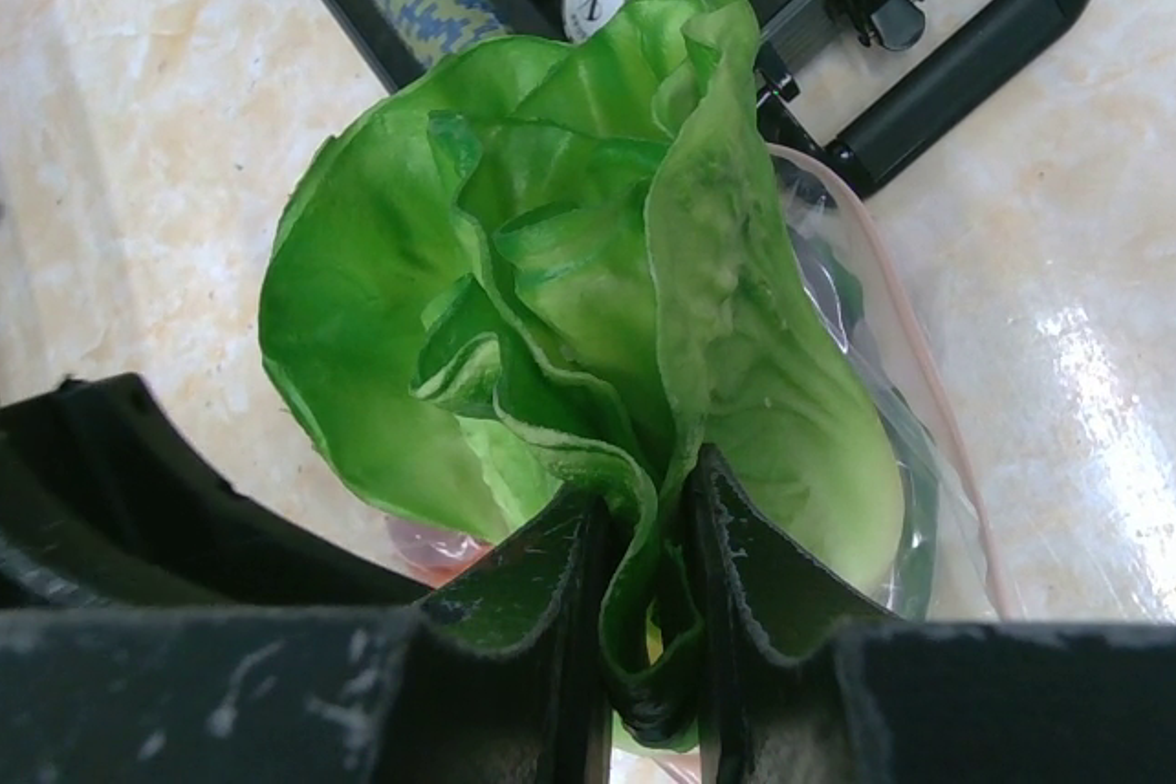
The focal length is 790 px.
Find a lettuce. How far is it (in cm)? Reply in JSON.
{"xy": [541, 321], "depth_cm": 12.7}
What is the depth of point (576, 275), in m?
0.125
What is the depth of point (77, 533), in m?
0.153
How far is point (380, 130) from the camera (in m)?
0.152
